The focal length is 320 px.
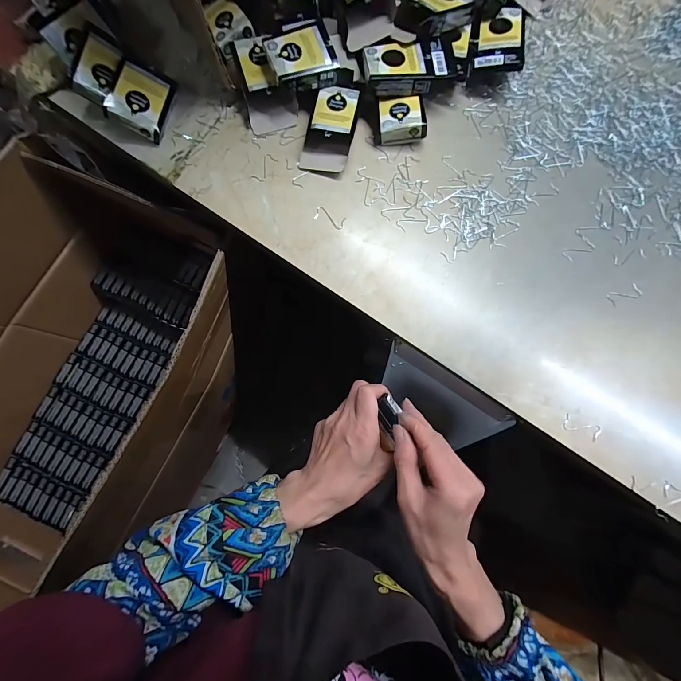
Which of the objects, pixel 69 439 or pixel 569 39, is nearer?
pixel 569 39

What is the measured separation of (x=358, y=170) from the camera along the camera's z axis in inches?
14.68

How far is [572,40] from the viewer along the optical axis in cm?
40.8

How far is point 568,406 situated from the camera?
32.3 centimetres

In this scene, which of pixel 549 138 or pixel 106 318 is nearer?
pixel 549 138

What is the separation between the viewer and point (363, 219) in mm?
362

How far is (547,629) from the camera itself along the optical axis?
1.960 feet

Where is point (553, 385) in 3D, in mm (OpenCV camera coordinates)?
(218, 46, 330)

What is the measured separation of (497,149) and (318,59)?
0.225m

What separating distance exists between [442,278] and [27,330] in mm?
693

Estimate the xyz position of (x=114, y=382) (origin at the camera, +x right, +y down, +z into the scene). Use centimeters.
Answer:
(-46.5, 8.7, 66.6)

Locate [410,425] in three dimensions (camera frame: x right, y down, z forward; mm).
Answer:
(62, 76, 289)

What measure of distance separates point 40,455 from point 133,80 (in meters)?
0.679

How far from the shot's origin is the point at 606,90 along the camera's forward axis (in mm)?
392

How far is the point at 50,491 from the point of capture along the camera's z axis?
61.5 cm

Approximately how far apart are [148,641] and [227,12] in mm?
623

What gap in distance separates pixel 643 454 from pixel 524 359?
0.140 metres

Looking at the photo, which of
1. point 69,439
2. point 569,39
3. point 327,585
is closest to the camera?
point 327,585

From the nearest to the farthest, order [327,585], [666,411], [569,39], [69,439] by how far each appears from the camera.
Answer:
[327,585], [666,411], [569,39], [69,439]

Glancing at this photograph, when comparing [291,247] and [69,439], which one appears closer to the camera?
[291,247]

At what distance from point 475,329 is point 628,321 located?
16.2cm

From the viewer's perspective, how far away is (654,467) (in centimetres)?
31.4

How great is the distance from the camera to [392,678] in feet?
0.973
